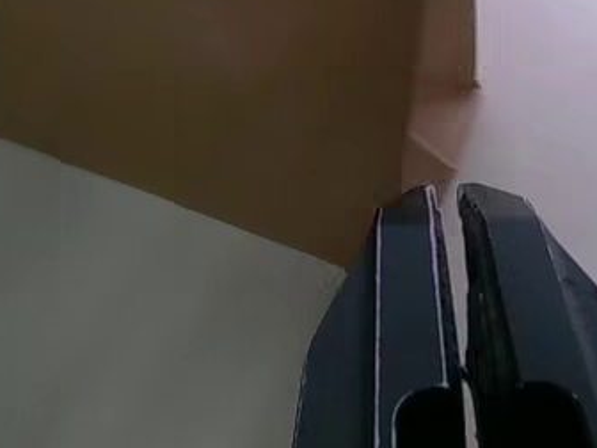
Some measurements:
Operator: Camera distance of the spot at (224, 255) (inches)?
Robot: ~10.7 inches
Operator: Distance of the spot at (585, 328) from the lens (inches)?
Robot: ~2.6 inches
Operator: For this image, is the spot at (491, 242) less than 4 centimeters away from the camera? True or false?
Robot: false
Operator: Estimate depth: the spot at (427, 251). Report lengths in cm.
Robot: ~7.6 centimeters
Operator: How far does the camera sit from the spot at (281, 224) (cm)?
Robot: ~26.3 centimeters
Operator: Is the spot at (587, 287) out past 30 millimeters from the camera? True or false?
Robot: true
